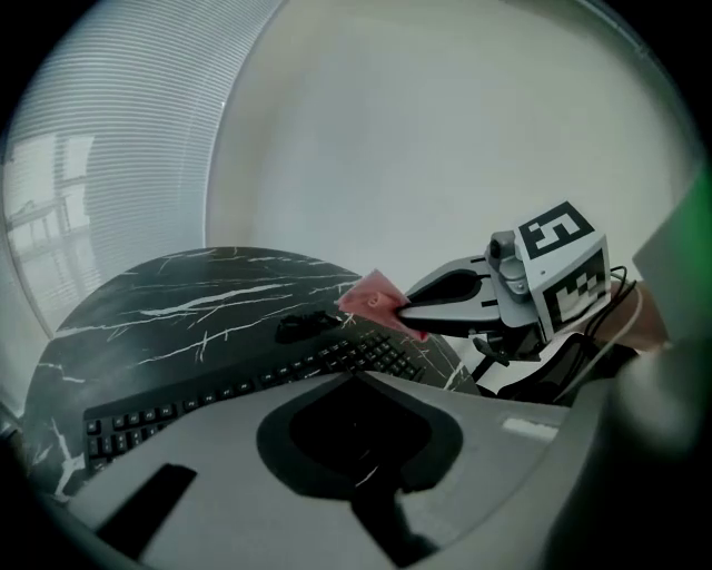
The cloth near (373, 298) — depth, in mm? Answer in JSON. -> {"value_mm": 173}
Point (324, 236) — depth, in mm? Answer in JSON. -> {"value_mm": 831}
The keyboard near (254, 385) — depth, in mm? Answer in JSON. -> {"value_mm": 148}
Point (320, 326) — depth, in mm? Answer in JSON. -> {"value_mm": 277}
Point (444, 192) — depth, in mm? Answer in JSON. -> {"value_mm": 575}
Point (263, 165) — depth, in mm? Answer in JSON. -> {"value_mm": 823}
